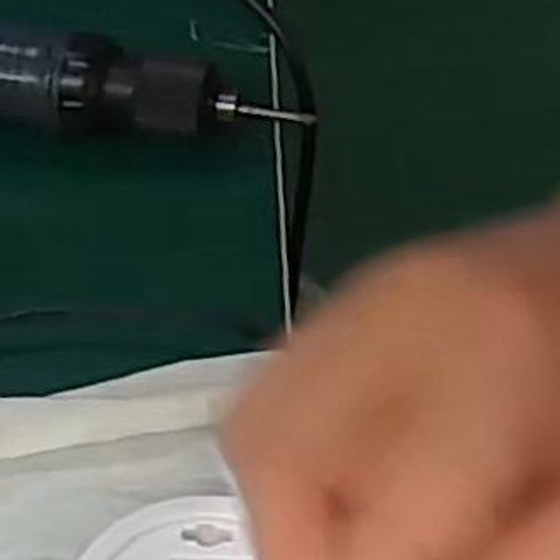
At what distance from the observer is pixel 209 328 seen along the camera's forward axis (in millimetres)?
430

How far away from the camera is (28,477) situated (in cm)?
30.8

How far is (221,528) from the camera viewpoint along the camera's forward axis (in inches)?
9.63

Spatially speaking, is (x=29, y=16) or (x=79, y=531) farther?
(x=29, y=16)

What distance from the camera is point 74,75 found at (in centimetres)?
39.1

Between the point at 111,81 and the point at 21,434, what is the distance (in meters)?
0.149

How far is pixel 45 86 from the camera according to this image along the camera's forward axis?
1.294 ft

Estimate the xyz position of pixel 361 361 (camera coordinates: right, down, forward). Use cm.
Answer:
(1.5, 1.5, 19.6)

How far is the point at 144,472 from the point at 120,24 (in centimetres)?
24.4

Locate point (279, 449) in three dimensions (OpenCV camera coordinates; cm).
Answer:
(0.0, 3.2, 19.5)

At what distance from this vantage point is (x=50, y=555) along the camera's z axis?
0.959 feet

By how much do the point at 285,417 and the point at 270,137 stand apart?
218 millimetres

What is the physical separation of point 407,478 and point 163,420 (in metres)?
0.137

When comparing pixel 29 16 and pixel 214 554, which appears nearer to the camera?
pixel 214 554

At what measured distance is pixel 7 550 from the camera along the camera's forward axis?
0.964 feet

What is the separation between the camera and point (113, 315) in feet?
1.388

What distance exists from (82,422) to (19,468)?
0.078 feet

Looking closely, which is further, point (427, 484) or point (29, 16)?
point (29, 16)

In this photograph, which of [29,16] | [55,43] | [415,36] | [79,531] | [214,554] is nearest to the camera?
[214,554]

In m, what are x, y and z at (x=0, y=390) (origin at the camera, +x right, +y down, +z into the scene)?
(-0.119, 0.047, 0.440)

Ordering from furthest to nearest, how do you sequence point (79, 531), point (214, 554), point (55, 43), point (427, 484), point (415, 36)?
point (415, 36) > point (55, 43) > point (79, 531) > point (214, 554) > point (427, 484)

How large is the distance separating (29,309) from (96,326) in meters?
0.028

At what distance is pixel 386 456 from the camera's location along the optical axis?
0.624 ft
